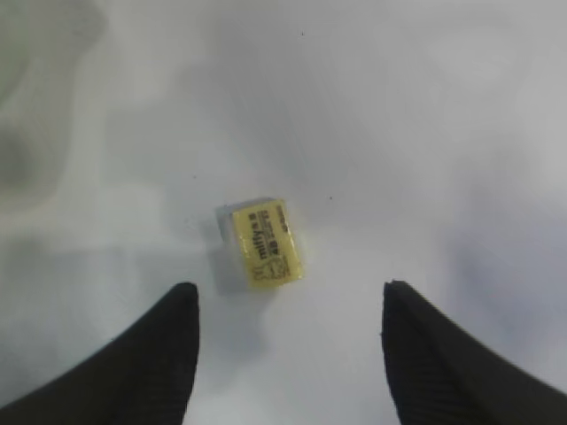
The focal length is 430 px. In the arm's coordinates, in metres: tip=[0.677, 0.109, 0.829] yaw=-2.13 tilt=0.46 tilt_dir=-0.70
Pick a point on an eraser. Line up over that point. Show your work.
Eraser: at (262, 245)
Spot straight below the gripper: (279, 288)
Offset right in the picture ≈ -0.008 m
Offset up in the picture ≈ 0.018 m
Picture right, in the arm's axes = (cos(yaw), sin(yaw)) = (cos(-2.13), sin(-2.13)) = (-0.531, -0.848)
Picture up, in the arm's axes = (-sin(yaw), cos(yaw)) = (0.848, -0.531)
Move = offset right · picture right + offset up · picture up = -0.008 · (-0.531, -0.848) + 0.018 · (0.848, -0.531) = (0.020, -0.003) m
New position = tip + move = (0.677, 0.109) + (0.020, -0.003) = (0.697, 0.106) m
Distance to move = √(0.020² + (-0.003)²) = 0.02022 m
Lined up before the move (within 0.02 m)? 0.02022 ≥ 0.02, so no
